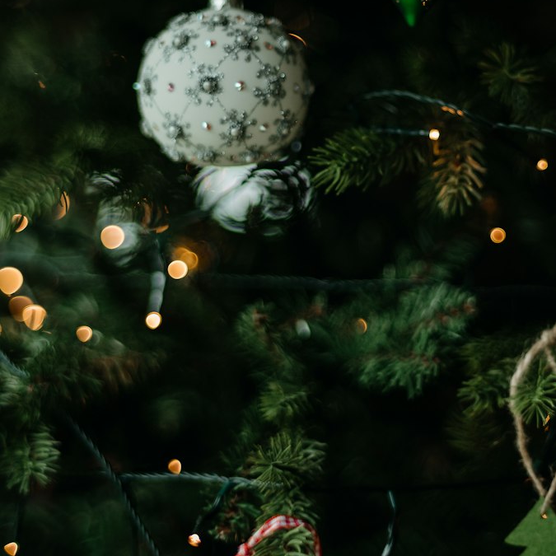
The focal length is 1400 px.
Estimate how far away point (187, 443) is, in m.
0.80
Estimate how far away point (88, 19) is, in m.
0.77
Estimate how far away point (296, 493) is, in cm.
65.0
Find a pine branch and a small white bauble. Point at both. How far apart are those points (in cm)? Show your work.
Pine branch: pixel (363, 159), depth ~ 68.8 cm
Small white bauble: pixel (222, 86), depth ~ 63.5 cm
Difference in the image plane ~ 7.1 cm
Depth difference = 68.8 - 63.5 = 5.3 cm
Straight-line distance = sqrt(difference in the image plane**2 + depth difference**2) = sqrt(7.1**2 + 5.3**2) = 8.9 cm
